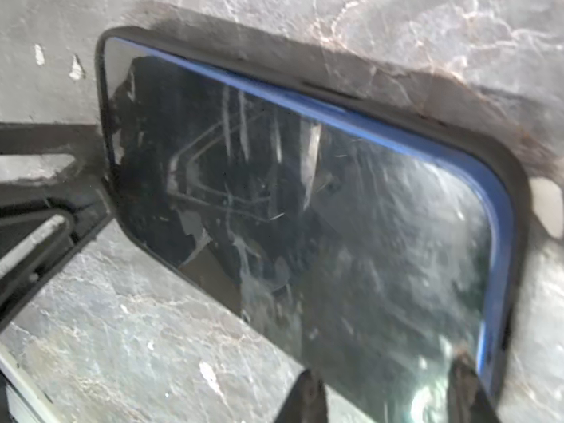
Report the point-to-point distance between the surface at (240, 354) and the surface at (522, 347). In centimetres, please. A rough figure will do. Tell me briefly.
=> Looks like 11 centimeters.
Depth comparison between the surface at (522, 347) and the surface at (257, 178): which is farther? Tell me briefly.
=> The surface at (257, 178).
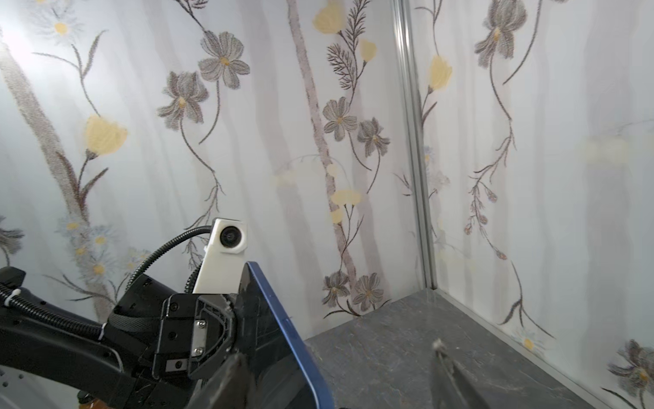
Report the point-to-point distance between the surface at (505, 227) and the surface at (58, 151). In centimetres, please. A rough figure will do. Tell me briefly.
=> Looks like 93 centimeters.
Depth comparison between the surface at (432, 84) and the surface at (561, 296): which is farther? Tell me briefly.
=> The surface at (432, 84).
